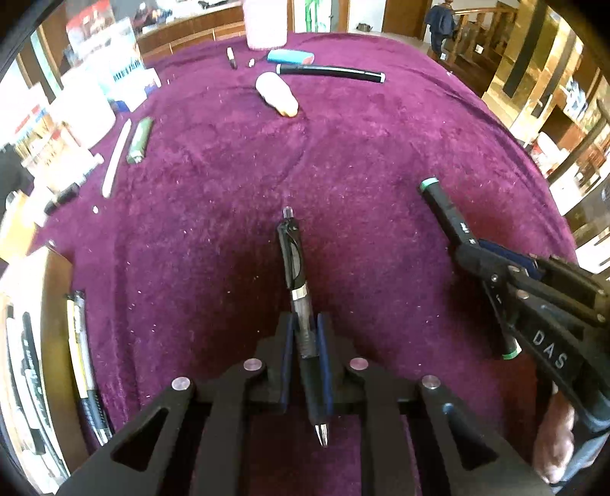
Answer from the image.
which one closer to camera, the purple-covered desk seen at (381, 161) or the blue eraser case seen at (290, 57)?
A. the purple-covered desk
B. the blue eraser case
A

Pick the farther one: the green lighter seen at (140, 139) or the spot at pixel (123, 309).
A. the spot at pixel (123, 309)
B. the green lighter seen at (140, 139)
B

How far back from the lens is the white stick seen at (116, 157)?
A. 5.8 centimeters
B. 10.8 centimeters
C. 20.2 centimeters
C

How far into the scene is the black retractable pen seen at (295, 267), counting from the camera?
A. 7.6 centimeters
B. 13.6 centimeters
B

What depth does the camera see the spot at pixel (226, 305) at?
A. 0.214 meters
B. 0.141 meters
B

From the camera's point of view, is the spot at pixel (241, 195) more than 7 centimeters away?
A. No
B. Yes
B

